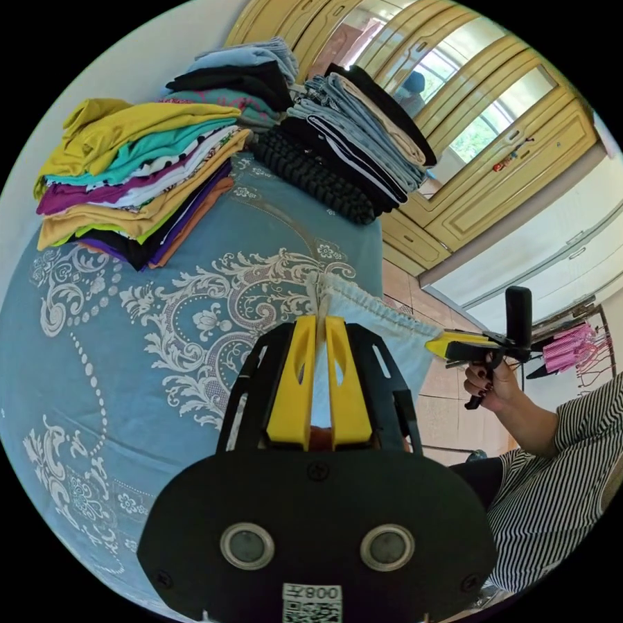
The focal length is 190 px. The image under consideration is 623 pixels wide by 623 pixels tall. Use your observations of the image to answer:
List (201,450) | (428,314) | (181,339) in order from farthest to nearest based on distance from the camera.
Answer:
(428,314)
(181,339)
(201,450)

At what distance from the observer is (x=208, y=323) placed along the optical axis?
1.105 feet

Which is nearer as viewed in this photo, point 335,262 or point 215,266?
point 215,266

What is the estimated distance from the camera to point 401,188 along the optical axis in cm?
53.0

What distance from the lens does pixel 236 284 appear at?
1.269 ft

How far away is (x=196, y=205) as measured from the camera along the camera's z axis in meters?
0.37

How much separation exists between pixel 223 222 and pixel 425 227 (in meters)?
1.53

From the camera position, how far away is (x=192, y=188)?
0.981 feet

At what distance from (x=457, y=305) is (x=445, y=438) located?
5.136ft

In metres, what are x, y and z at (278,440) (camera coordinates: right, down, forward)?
(-0.012, 0.045, 0.059)

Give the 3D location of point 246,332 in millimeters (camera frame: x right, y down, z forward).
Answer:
(-124, 38, 358)

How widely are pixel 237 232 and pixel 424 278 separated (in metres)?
2.00

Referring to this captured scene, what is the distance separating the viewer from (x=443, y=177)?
957 mm

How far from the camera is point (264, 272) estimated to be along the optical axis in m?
0.42

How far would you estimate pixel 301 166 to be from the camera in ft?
1.78

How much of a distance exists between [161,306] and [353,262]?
0.48 m

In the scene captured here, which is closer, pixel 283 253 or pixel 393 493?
pixel 393 493

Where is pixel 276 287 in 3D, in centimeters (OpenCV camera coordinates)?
(-7.7, -5.3, 42.1)

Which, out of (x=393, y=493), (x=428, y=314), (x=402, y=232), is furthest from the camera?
(x=428, y=314)

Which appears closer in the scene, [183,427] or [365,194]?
[183,427]

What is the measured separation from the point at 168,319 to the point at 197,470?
0.35 m

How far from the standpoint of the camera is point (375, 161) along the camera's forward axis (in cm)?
48.8

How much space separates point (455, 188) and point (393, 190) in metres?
0.97
